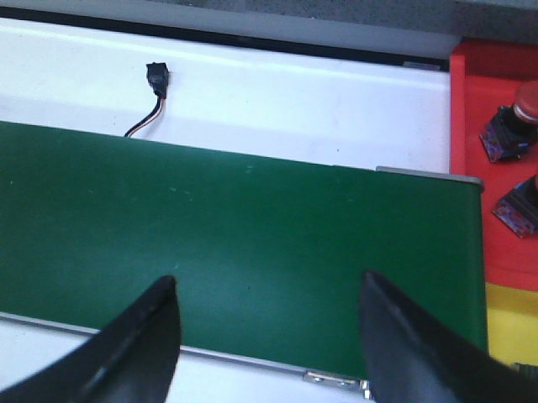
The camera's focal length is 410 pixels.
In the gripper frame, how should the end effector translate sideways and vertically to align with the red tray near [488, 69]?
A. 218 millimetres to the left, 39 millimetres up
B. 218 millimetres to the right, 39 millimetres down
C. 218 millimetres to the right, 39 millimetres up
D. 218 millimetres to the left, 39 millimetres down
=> C
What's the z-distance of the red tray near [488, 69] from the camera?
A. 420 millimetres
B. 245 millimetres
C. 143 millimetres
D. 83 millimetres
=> A
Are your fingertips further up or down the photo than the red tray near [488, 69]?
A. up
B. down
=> B
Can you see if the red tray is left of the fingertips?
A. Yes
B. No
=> B
